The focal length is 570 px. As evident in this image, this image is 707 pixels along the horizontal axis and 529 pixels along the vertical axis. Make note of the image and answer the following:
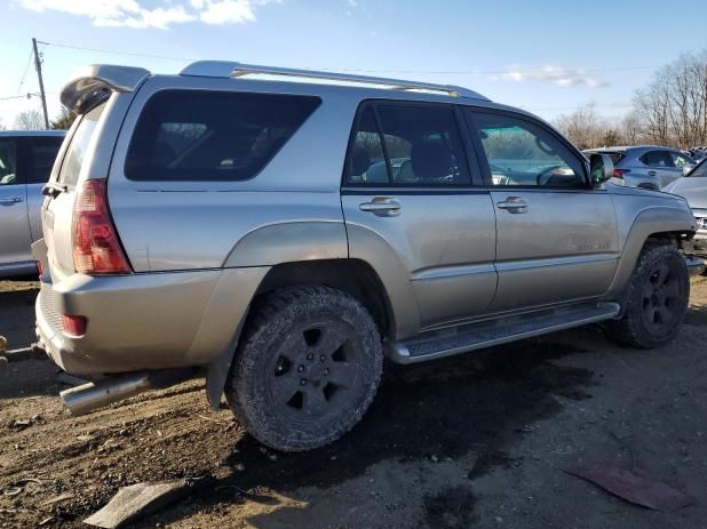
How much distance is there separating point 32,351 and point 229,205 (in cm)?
150

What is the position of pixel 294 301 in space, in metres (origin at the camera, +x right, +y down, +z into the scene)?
(-0.31, 0.19, 3.03)

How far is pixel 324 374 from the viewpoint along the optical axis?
318 centimetres

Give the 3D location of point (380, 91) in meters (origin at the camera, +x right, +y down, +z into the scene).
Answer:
(0.17, -1.06, 3.52)

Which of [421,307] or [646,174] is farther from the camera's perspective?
[646,174]

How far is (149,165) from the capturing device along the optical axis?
270 cm

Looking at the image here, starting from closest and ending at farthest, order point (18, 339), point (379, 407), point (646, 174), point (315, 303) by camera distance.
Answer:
point (315, 303), point (379, 407), point (18, 339), point (646, 174)

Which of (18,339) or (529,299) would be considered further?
(18,339)

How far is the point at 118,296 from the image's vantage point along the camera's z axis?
8.35ft

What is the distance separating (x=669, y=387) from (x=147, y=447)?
3529 millimetres

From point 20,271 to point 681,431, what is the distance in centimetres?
650

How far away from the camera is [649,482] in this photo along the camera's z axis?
9.48 feet

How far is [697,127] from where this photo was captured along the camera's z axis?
46888mm

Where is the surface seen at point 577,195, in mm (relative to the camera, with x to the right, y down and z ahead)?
(1662, -510, 4243)

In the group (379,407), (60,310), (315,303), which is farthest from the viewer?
(379,407)

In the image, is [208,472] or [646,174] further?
[646,174]

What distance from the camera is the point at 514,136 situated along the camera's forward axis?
4170 mm

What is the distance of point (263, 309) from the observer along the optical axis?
3.01 meters

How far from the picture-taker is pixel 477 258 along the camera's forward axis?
3663 mm

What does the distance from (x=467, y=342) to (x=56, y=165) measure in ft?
9.17

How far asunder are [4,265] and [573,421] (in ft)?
19.7

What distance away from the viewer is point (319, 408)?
3187 mm

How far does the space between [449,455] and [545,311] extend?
1632mm
